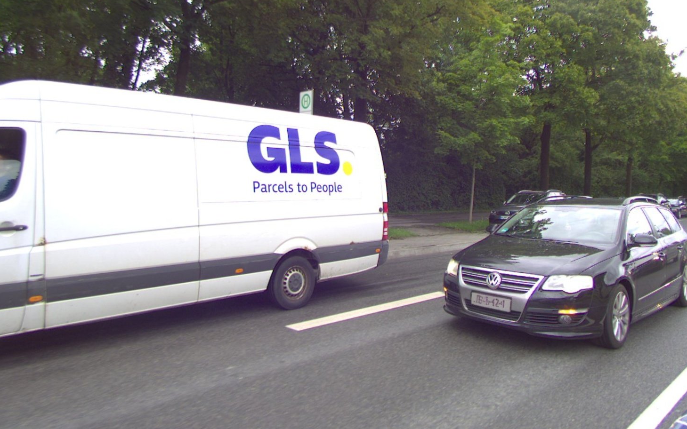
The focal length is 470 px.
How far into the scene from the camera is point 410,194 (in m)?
26.8

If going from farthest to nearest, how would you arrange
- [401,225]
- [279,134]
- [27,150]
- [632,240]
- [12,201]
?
[401,225] → [279,134] → [632,240] → [27,150] → [12,201]

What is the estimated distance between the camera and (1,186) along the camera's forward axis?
404cm

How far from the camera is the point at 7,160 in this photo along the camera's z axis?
3.90m

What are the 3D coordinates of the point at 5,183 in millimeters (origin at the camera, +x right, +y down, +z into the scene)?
(-3062, -266, 4059)

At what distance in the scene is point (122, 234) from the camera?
4.58 m

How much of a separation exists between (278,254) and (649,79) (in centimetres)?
2400

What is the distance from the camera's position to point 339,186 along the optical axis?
22.1 feet

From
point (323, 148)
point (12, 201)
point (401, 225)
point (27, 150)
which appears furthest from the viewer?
point (401, 225)

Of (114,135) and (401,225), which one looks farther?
(401,225)

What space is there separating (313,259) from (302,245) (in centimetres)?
82

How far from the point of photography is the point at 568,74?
20981 millimetres

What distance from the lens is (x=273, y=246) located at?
19.3 ft

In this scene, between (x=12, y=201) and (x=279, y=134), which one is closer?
(x=12, y=201)

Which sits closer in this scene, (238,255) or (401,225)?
(238,255)

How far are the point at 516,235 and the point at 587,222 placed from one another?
8.57 ft

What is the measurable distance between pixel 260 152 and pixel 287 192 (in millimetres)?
627

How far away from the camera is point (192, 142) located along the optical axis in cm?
518

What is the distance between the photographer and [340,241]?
6.67m

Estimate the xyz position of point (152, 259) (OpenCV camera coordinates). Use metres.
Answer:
(-1.99, 0.46, 4.79)

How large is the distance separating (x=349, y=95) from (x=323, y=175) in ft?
34.0

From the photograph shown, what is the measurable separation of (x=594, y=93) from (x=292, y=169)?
19.5 meters

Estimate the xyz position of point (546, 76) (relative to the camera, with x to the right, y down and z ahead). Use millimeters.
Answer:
(9083, -5980, 21250)
